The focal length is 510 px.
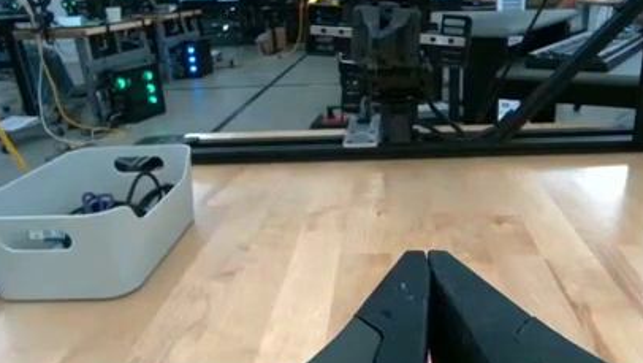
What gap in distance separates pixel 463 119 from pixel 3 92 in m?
4.88

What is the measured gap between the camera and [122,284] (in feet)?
1.48

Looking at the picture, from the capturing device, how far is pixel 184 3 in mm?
5725

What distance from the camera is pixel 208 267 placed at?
497 mm

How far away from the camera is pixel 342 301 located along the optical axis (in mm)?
420

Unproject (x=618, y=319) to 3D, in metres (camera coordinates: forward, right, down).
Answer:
(0.359, 0.222, 0.103)

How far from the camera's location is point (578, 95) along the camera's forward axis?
36.29 inches

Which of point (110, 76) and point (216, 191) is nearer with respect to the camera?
point (216, 191)

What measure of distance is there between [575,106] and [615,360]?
739mm

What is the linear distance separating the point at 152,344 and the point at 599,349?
0.32m

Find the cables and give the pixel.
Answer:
(125, 197)

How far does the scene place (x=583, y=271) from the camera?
1.390ft

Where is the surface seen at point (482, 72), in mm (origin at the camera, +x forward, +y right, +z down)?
(1027, 331, -224)

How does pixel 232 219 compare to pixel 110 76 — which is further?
pixel 110 76

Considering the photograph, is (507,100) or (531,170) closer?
(531,170)

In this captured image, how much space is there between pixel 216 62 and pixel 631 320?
6.50 m

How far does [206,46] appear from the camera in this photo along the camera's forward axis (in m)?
6.09

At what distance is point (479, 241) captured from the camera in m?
0.49
